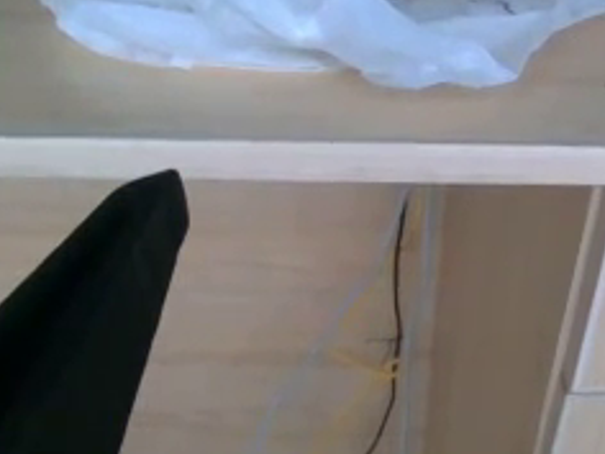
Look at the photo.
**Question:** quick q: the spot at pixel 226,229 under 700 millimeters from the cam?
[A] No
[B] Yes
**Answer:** A

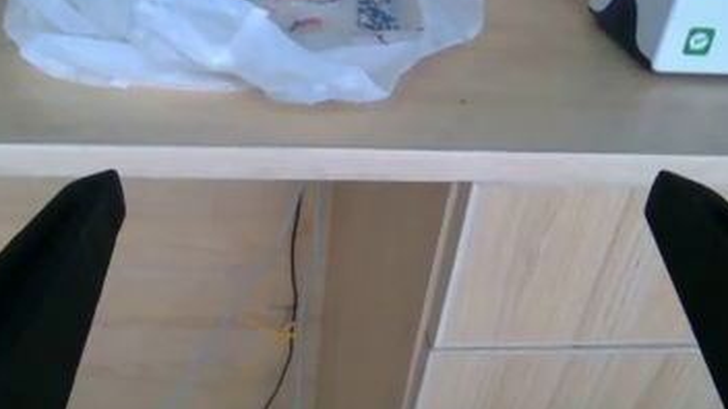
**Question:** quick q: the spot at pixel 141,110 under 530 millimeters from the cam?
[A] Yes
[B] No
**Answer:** A

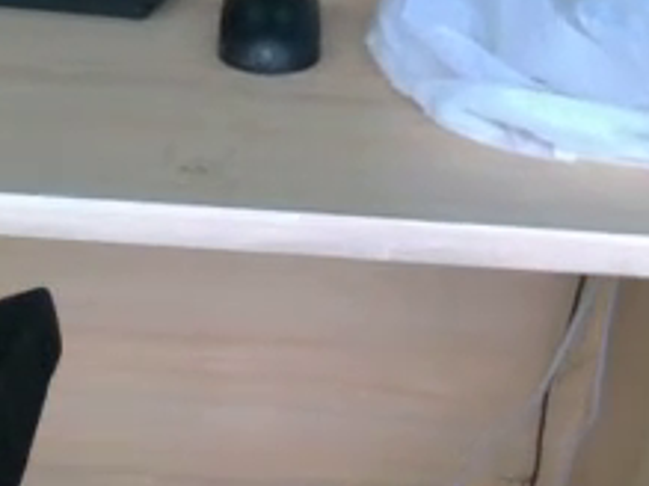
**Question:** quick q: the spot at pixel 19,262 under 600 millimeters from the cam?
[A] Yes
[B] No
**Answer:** B

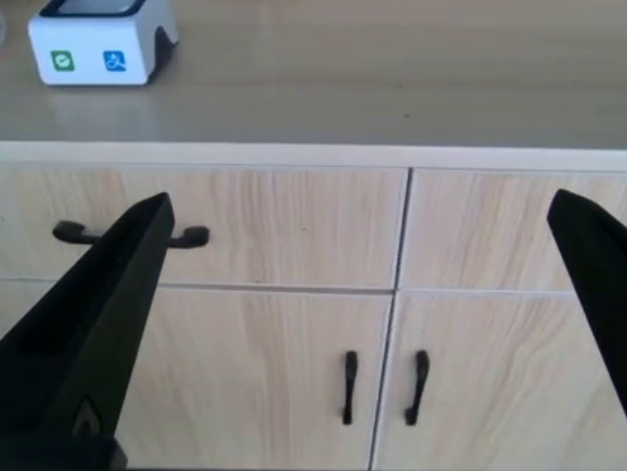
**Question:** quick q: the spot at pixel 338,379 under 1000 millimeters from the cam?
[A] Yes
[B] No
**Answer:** A

